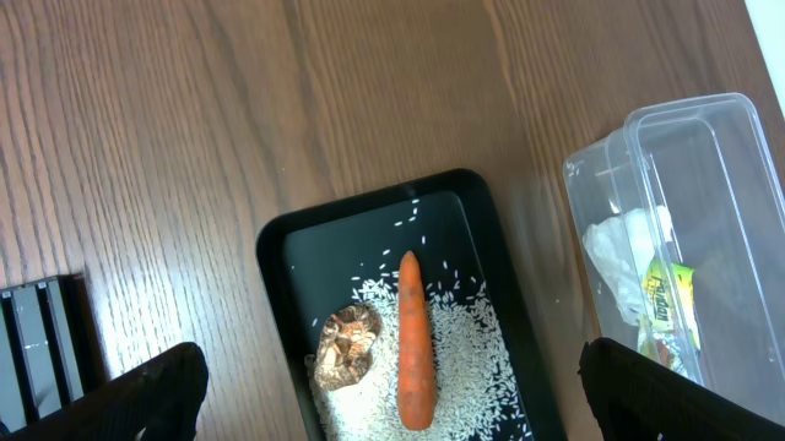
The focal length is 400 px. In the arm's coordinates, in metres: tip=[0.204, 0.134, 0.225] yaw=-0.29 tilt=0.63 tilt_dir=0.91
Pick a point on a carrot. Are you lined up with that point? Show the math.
Carrot: pixel (415, 350)
Going straight down, the gripper lands at: (319, 299)
Offset right in the image ≈ 0.073 m
Offset up in the image ≈ -0.040 m
Image right, in the arm's axes = (cos(yaw), sin(yaw)) = (cos(-0.29), sin(-0.29)) = (0.958, -0.286)
Image up, in the arm's axes = (-sin(yaw), cos(yaw)) = (0.286, 0.958)
Move = offset right × image right + offset up × image up = 0.073 × (0.958, -0.286) + (-0.040) × (0.286, 0.958) = (0.058, -0.059) m
Target = tip + move = (0.204, 0.134) + (0.058, -0.059) = (0.262, 0.075) m
Length of the move = √(0.058² + (-0.059)²) = 0.083 m
Lined up (within 0.02 m)? 0.083 ≥ 0.02, so no
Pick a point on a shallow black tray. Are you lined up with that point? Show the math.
Shallow black tray: pixel (334, 237)
Going straight down, the gripper lands at: (319, 299)
Offset right in the image ≈ 0.011 m
Offset up in the image ≈ 0.049 m
Image right, in the arm's axes = (cos(yaw), sin(yaw)) = (cos(-0.29), sin(-0.29)) = (0.958, -0.286)
Image up, in the arm's axes = (-sin(yaw), cos(yaw)) = (0.286, 0.958)
Move = offset right × image right + offset up × image up = 0.011 × (0.958, -0.286) + 0.049 × (0.286, 0.958) = (0.025, 0.044) m
Target = tip + move = (0.204, 0.134) + (0.025, 0.044) = (0.229, 0.178) m
Length of the move = √(0.025² + 0.044²) = 0.051 m
Lined up (within 0.02 m)? 0.051 ≥ 0.02, so no
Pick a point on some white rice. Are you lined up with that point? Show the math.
White rice: pixel (475, 380)
Going straight down, the gripper lands at: (319, 299)
Offset right in the image ≈ 0.133 m
Offset up in the image ≈ -0.070 m
Image right, in the arm's axes = (cos(yaw), sin(yaw)) = (cos(-0.29), sin(-0.29)) = (0.958, -0.286)
Image up, in the arm's axes = (-sin(yaw), cos(yaw)) = (0.286, 0.958)
Move = offset right × image right + offset up × image up = 0.133 × (0.958, -0.286) + (-0.070) × (0.286, 0.958) = (0.107, -0.105) m
Target = tip + move = (0.204, 0.134) + (0.107, -0.105) = (0.311, 0.029) m
Length of the move = √(0.107² + (-0.105)²) = 0.150 m
Lined up (within 0.02 m)? 0.150 ≥ 0.02, so no
